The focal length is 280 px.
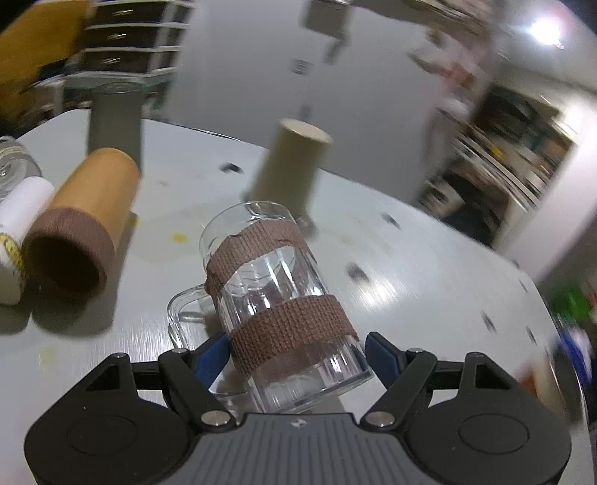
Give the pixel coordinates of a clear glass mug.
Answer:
[276, 298]

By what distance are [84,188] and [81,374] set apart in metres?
0.126

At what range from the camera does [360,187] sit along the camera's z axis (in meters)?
0.460

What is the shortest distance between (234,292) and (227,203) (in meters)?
0.190

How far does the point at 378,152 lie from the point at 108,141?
0.976 m

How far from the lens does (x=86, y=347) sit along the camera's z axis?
0.473 feet

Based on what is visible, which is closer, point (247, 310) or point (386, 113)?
point (247, 310)

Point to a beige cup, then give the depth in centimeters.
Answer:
(291, 168), 26.9 centimeters

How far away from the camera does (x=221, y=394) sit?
15.9 cm

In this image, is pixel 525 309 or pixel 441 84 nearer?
pixel 525 309

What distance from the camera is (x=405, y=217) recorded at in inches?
17.73

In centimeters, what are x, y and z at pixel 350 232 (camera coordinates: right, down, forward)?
(6.7, -4.9, 34.9)

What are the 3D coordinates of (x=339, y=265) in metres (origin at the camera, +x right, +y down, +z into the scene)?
(0.045, -0.006, 0.295)

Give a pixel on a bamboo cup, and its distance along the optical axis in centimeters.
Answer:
(78, 231), 12.7 centimeters

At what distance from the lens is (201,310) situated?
0.202 meters

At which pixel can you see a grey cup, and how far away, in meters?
(114, 124), 0.205 meters

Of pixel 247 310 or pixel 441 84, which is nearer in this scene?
pixel 247 310

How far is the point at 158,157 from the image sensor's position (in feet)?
1.057

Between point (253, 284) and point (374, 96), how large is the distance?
986 millimetres

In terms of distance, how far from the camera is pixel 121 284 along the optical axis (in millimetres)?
187

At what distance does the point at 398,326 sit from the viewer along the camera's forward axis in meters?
0.265

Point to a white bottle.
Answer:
(18, 221)
